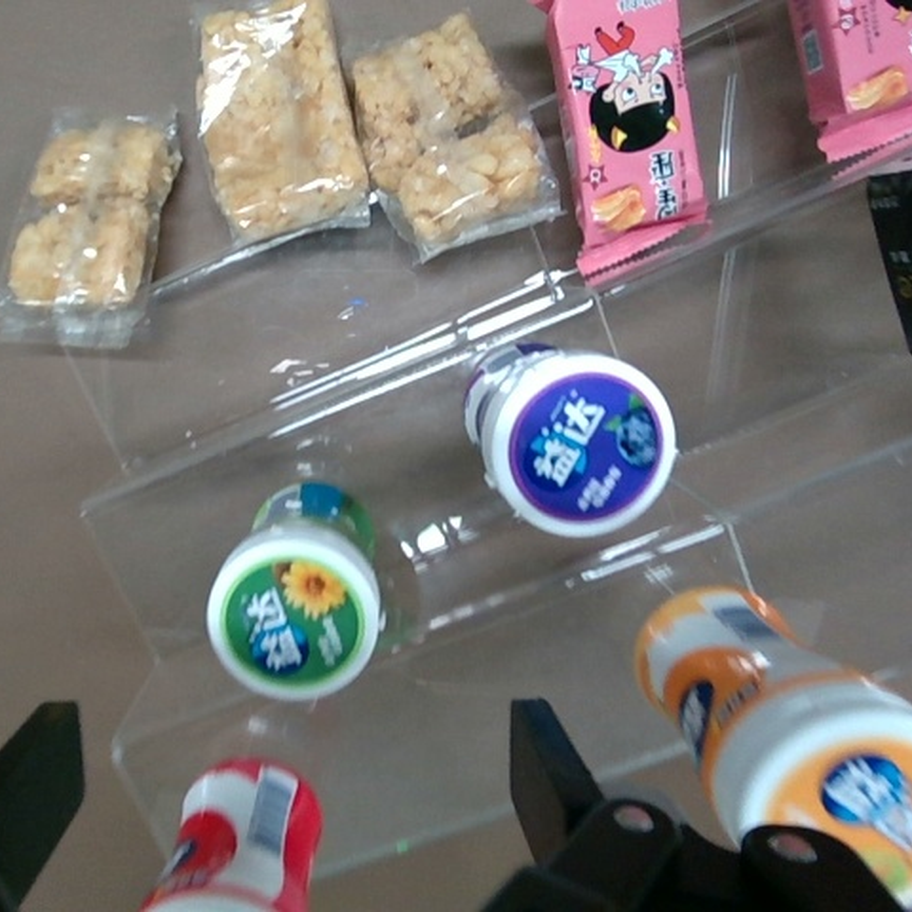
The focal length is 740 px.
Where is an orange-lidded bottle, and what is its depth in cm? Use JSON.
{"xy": [797, 741], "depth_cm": 16.7}
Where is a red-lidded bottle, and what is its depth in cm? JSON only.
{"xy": [236, 838], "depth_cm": 22.5}
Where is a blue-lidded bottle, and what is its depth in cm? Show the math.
Pixel: (574, 441)
Endpoints: (570, 352), (570, 536)
Size in the image = 536 - 352 = 184 px
Physical size ~ 5.5 cm
Depth = focal length * physical size / size in the image = 740 * 5.5 / 184 = 22.1 cm
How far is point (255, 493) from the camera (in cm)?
39.7
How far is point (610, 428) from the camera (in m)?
0.214
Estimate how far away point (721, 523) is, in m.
0.250
